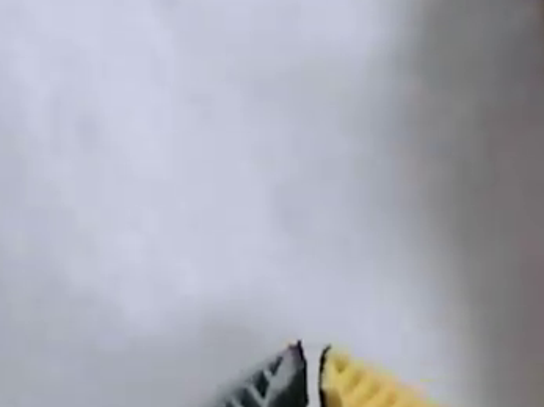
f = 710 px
Between the spot at (x=477, y=363) and the spot at (x=168, y=194), the one that lies farther from the camera is the spot at (x=168, y=194).
From the spot at (x=39, y=349) to the spot at (x=460, y=2) it is 5.8 in.
From where the picture was taken, the spot at (x=348, y=27) is about 7.8 in away.
The real-world distance between the spot at (x=304, y=251) and the spot at (x=355, y=321) is approximately 0.9 in.
The camera's distance to the spot at (x=460, y=2) comes out to 7.6 in.
The real-world distance between the spot at (x=477, y=363) and the spot at (x=348, y=27) is approximately 3.9 in.
Relative to the camera, the spot at (x=304, y=251) sits at a depth of 7.4 in.
